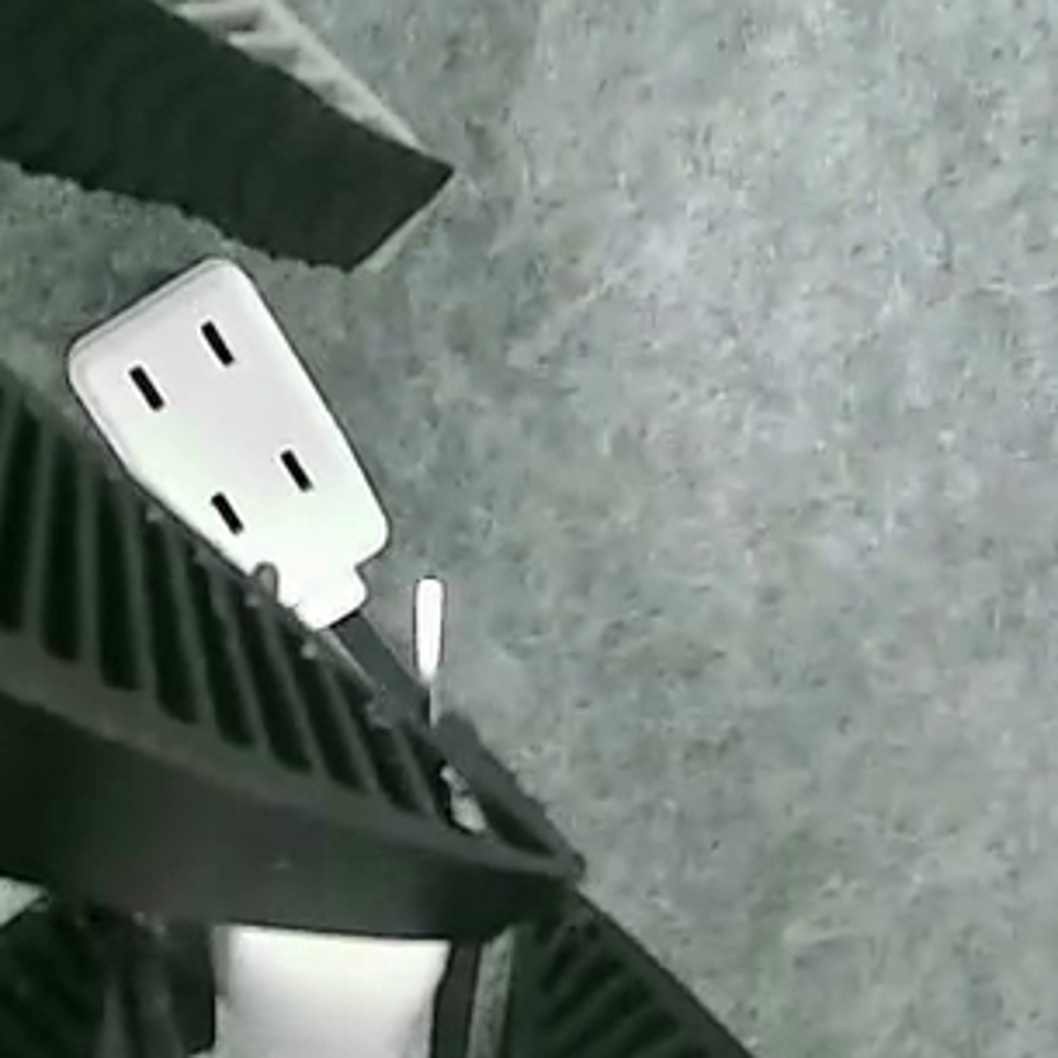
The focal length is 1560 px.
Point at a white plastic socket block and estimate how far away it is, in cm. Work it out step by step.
Position in the image: (192, 383)
Opposite edges: (143, 303), (338, 619)
Size in the image = √((338 - 143)² + (619 - 303)²) = 371 px
Actual size ≈ 5.8 cm
Depth = focal length · actual size / size in the image = 1560 · 5.8 / 371 = 24.4 cm
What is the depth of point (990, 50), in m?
0.265
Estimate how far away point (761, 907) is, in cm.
29.5
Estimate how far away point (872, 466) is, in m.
0.278
